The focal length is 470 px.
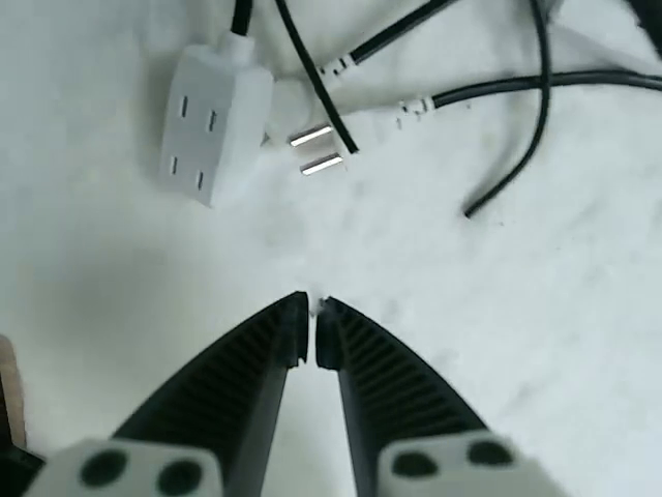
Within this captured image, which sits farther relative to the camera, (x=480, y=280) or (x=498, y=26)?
(x=480, y=280)

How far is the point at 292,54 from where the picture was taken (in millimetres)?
172

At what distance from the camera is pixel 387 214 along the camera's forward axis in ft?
0.625

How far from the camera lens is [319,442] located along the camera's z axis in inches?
8.85

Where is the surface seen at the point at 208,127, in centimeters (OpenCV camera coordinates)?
(-4.1, -4.0, 16.5)

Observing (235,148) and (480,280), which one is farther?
(480,280)

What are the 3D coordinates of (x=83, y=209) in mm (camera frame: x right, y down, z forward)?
(-98, -13, 192)

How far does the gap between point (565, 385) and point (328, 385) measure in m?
0.107

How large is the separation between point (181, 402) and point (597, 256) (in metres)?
0.176

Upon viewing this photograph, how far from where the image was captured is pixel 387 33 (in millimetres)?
158

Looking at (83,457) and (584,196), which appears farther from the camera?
(584,196)

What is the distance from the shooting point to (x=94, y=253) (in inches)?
7.78

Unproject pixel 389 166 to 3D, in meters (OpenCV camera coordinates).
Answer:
(0.025, -0.030, 0.184)

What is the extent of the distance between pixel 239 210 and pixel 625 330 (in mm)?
173

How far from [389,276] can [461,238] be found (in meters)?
0.034

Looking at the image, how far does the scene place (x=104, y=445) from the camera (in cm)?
7.5

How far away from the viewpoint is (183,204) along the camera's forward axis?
0.625ft

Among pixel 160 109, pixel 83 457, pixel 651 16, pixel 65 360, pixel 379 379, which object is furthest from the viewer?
pixel 65 360

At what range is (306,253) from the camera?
0.644 feet

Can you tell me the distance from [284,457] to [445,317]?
104 mm

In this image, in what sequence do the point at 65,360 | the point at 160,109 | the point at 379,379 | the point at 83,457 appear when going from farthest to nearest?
the point at 65,360, the point at 160,109, the point at 379,379, the point at 83,457

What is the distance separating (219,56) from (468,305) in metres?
0.139

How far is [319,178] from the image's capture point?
18.7 centimetres
